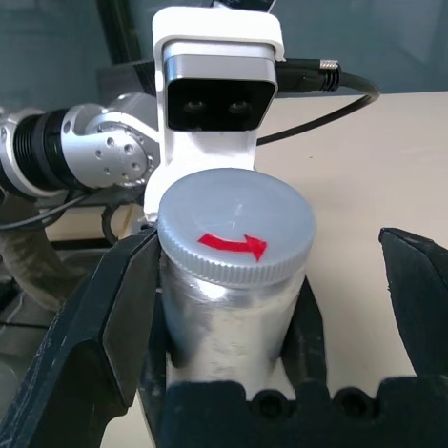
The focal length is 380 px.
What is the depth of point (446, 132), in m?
0.601
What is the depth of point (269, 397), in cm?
6.3
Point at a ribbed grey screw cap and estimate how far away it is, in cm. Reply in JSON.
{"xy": [234, 227], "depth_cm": 12.0}
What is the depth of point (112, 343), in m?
0.076
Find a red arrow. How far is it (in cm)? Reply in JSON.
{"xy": [256, 246], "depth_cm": 11.4}
